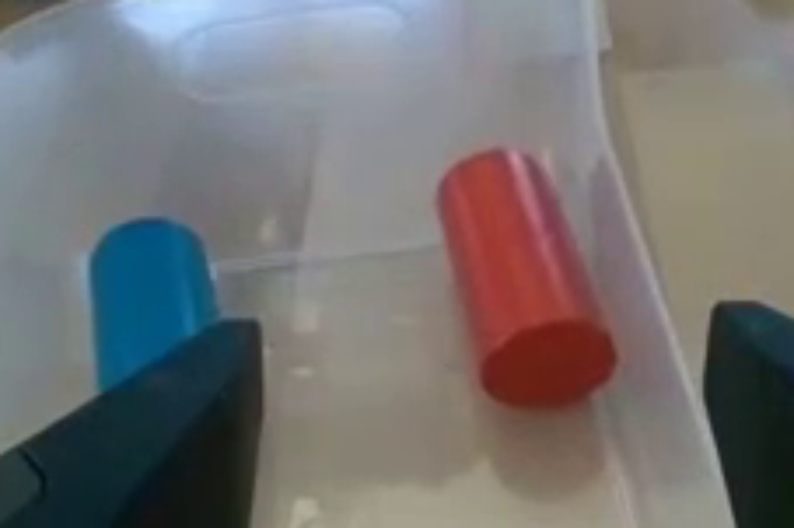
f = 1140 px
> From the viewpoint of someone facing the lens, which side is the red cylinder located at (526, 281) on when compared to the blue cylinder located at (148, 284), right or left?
left
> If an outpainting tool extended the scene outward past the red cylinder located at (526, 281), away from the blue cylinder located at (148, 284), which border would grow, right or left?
right
